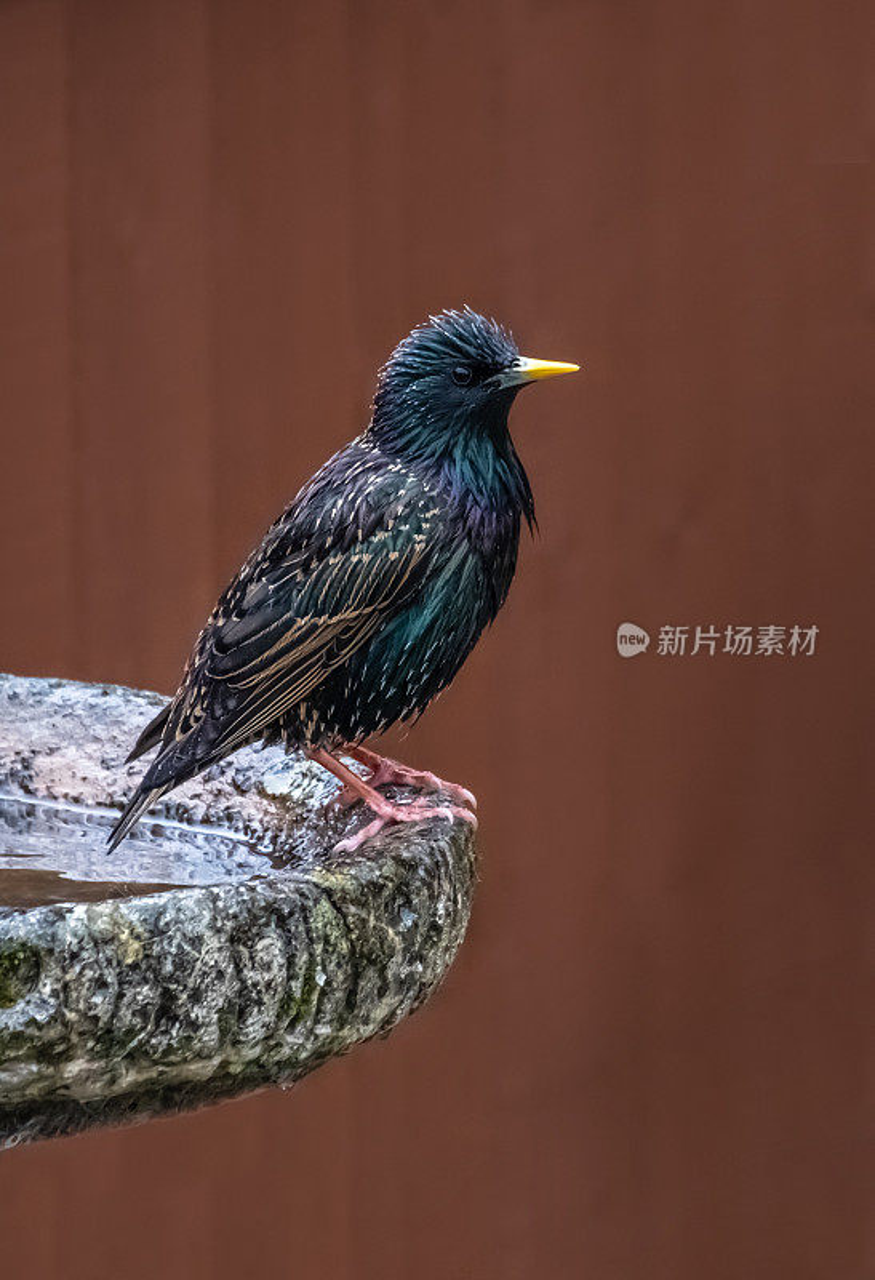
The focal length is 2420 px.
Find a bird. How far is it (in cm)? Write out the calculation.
Location: (368, 584)
Opposite edges: (114, 848), (512, 340)
Size in the image = sqrt((512 - 114)**2 + (848 - 340)**2) = 645 px
Actual size ~ 19.0 cm
Depth = focal length * actual size / size in the image = 2420 * 19.0 / 645 = 71.3 cm
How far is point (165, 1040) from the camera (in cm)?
58.3
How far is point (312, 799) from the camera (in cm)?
76.7
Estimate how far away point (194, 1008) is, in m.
0.585
